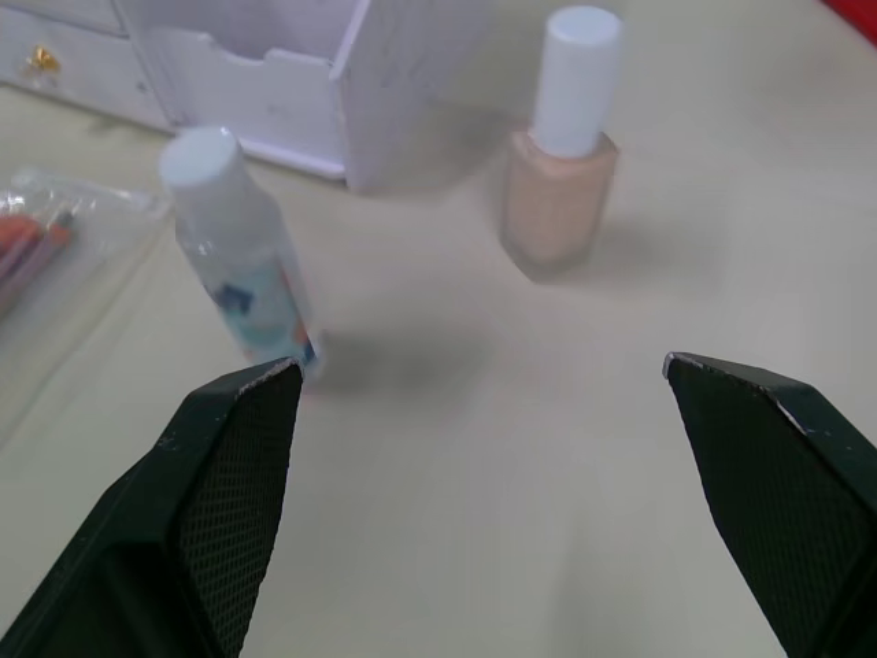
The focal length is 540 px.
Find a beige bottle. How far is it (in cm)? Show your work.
Pixel: (565, 158)
Edges: (513, 137), (615, 148)
Size in pixels = √((615 - 513)² + (148 - 137)²) = 103 px
Real size ≈ 3.8 cm
Depth = focal length · real size / size in pixels = 540 · 3.8 / 103 = 19.9 cm
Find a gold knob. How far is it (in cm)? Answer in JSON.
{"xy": [44, 62], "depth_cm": 30.2}
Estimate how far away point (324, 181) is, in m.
0.292
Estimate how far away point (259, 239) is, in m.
0.156
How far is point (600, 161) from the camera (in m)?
0.197
